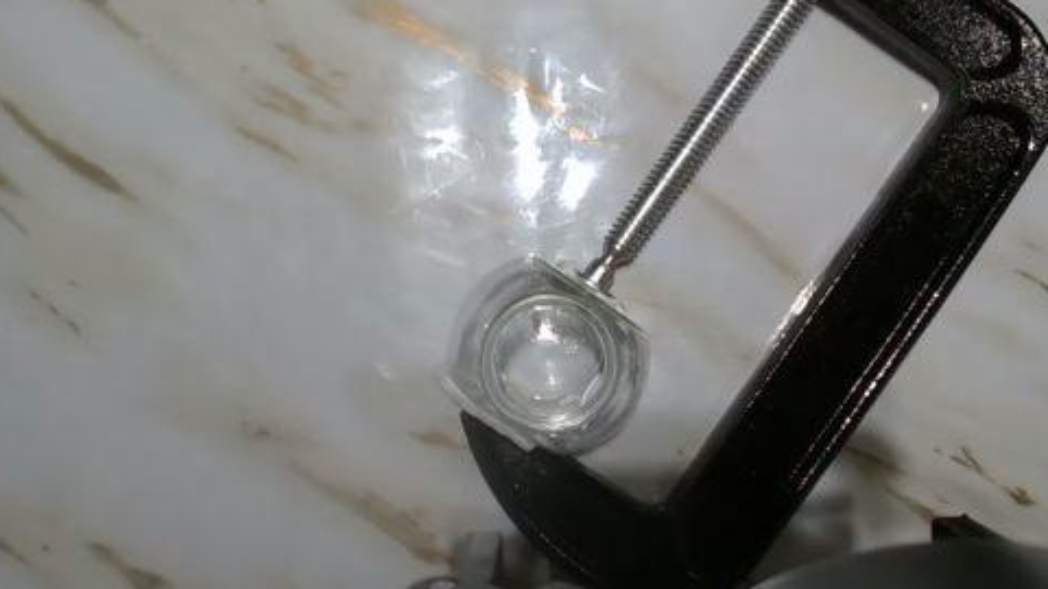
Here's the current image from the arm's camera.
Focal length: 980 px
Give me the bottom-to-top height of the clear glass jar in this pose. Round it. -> about 0.02 metres
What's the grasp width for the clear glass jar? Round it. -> about 0.09 metres
